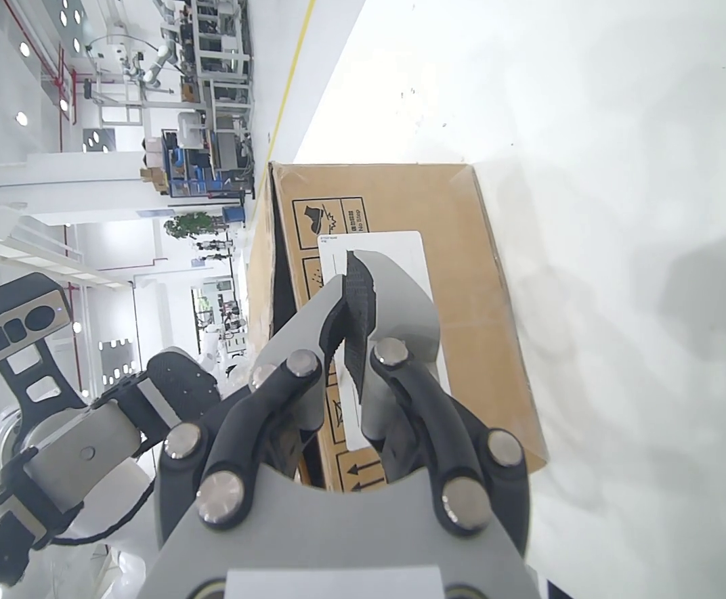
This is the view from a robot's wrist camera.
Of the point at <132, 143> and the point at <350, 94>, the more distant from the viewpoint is the point at <132, 143>.
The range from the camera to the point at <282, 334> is 9.7 centimeters.
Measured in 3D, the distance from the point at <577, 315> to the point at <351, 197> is 15.9 centimeters.
